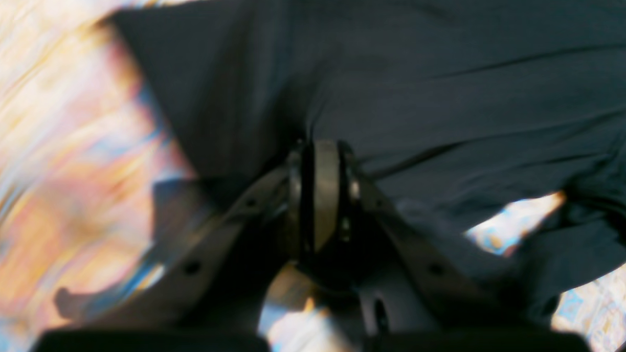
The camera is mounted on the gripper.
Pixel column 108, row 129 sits 14.7 centimeters from the camera.
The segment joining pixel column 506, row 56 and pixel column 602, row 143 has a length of 10.4 centimeters.
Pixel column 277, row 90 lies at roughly 15.8 centimeters from the camera.
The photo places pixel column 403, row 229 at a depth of 7.4 centimeters.
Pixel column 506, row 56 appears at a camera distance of 20.1 centimeters.
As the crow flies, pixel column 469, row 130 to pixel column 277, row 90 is 13.1 centimeters.
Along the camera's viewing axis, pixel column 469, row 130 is 19.1 centimeters out.
